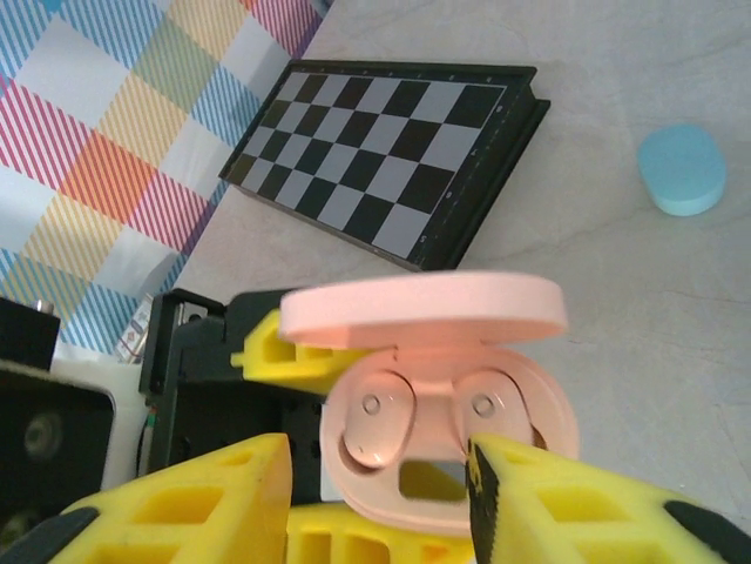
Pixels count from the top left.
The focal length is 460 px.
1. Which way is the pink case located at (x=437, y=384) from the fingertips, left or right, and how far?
Right: 14 mm
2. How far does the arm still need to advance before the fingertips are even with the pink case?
17 mm
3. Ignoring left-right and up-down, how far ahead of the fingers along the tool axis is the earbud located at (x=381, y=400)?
18 mm
